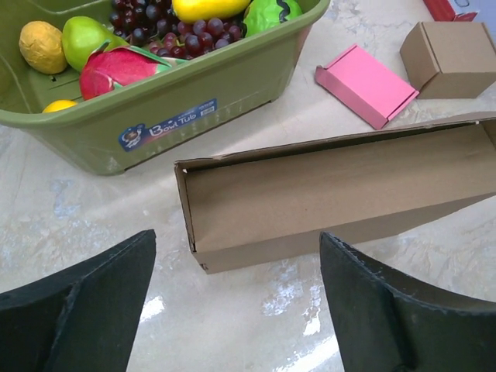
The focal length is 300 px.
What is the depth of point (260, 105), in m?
0.46
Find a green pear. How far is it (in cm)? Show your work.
Pixel: (83, 34)
Edges: (63, 51), (106, 27)
Size in the image = √((106 - 63)² + (51 - 27)²) = 49 px
Actual size ≈ 6.2 cm
Depth = focal length × actual size / size in the image = 300 × 6.2 / 49 = 38.0 cm
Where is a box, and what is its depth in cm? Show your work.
Pixel: (448, 57)
Edges: (447, 22), (447, 98)
Size in the image = 98 - 22 = 76 px
Actual size ≈ 11.5 cm
Depth = focal length × actual size / size in the image = 300 × 11.5 / 76 = 45.4 cm
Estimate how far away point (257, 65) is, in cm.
33.6
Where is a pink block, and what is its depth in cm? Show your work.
Pixel: (355, 77)
Edges: (334, 60), (398, 111)
Size in the image = √((398 - 334)² + (111 - 60)²) = 82 px
Actual size ≈ 12.6 cm
Depth = focal length × actual size / size in the image = 300 × 12.6 / 82 = 46.1 cm
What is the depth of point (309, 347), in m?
0.34
